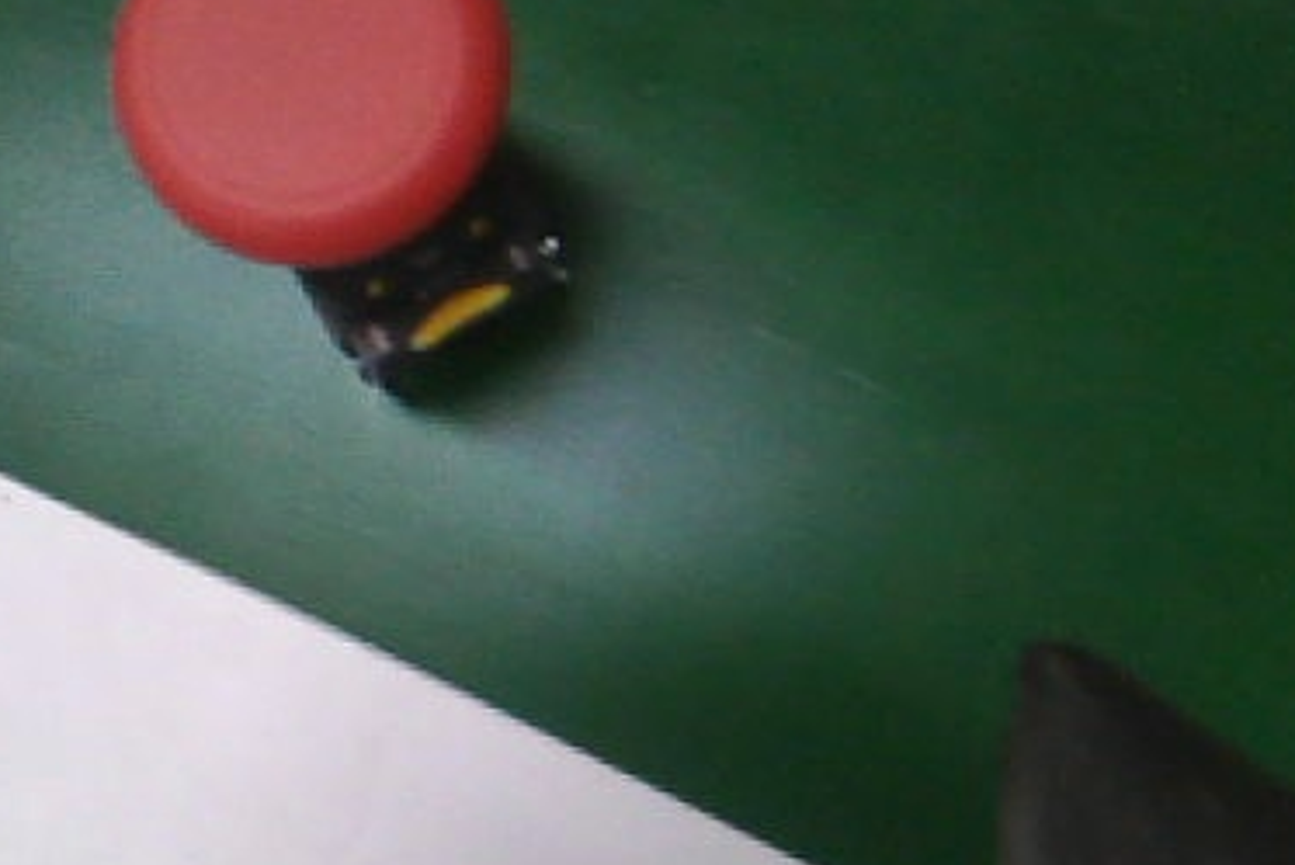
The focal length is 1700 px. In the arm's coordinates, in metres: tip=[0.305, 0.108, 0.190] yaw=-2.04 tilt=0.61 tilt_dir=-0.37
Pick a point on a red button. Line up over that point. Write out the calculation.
Red button: pixel (310, 29)
Spot straight below the gripper: (550, 782)
Offset right in the image ~ -0.017 m
Offset up in the image ~ 0.072 m
Image right, in the arm's axes = (cos(yaw), sin(yaw)) = (cos(-2.04), sin(-2.04)) = (-0.452, -0.892)
Image up, in the arm's axes = (-sin(yaw), cos(yaw)) = (0.892, -0.452)
Move = offset right * image right + offset up * image up = -0.017 * (-0.452, -0.892) + 0.072 * (0.892, -0.452) = (0.072, -0.017) m
Goal = tip + move = (0.305, 0.108) + (0.072, -0.017) = (0.377, 0.091) m
Length of the move = sqrt(0.072**2 + (-0.017)**2) = 0.074 m
Lined up already (within 0.02 m)? 0.074 >= 0.02, so no
